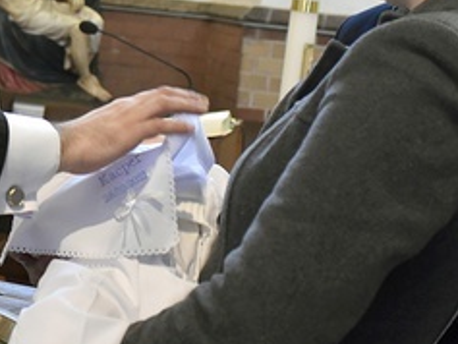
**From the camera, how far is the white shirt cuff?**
6 ft.

